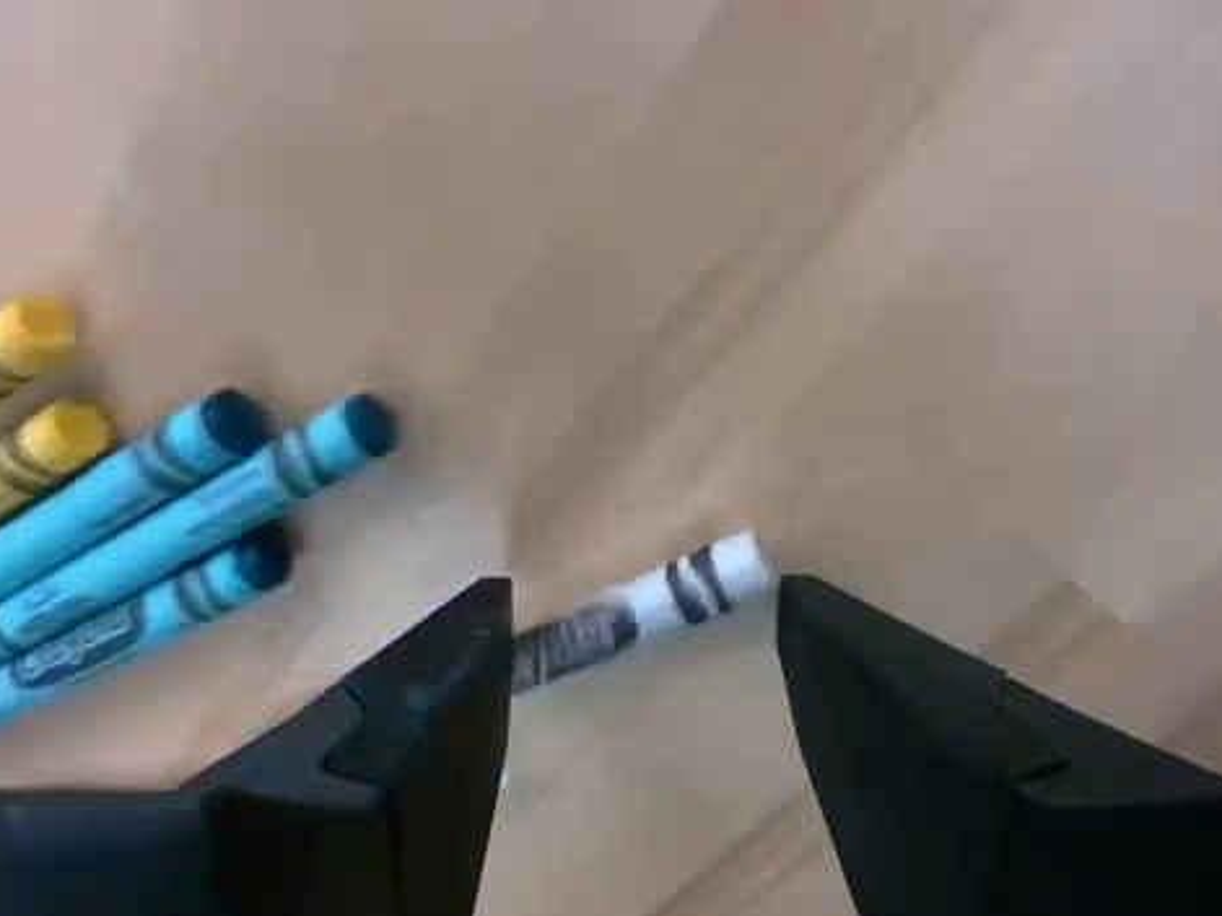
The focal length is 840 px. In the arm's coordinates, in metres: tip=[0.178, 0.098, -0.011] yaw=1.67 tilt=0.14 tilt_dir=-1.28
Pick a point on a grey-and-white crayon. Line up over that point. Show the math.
Grey-and-white crayon: at (691, 585)
Where the gripper would land: (656, 620)
Offset right in the image ≈ 0.004 m
Offset up in the image ≈ 0.005 m
Image right, in the arm's axes = (cos(yaw), sin(yaw)) = (cos(1.67), sin(1.67)) = (-0.099, 0.995)
Image up, in the arm's axes = (-sin(yaw), cos(yaw)) = (-0.995, -0.099)
Move = offset right * image right + offset up * image up = 0.004 * (-0.099, 0.995) + 0.005 * (-0.995, -0.099) = (-0.005, 0.003) m
New position = tip + move = (0.178, 0.098) + (-0.005, 0.003) = (0.173, 0.101) m
Length of the move = sqrt((-0.005)^2 + 0.003^2) = 0.006 m
Lined up before the move (within 0.02 m)? 0.006 < 0.02, so yes
